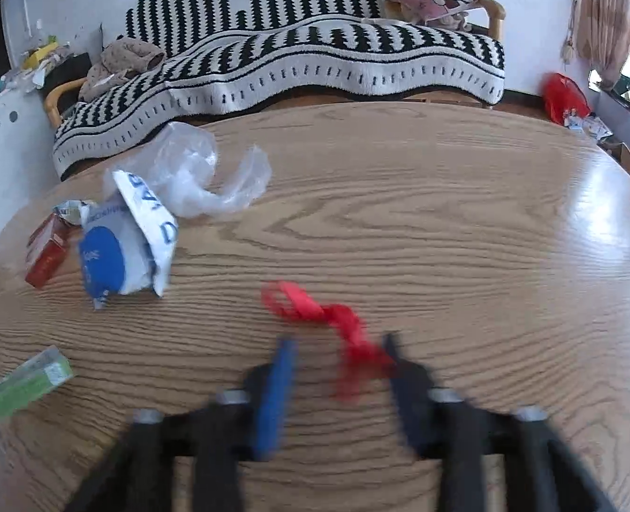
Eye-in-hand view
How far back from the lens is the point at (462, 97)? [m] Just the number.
0.724
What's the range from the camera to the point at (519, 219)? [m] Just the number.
0.165
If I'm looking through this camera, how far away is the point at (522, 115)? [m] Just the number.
1.258
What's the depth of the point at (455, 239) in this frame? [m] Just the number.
0.160
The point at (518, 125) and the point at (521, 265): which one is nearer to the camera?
point at (521, 265)
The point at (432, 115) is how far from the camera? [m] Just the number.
0.274
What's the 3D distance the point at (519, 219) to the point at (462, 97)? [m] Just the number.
0.799
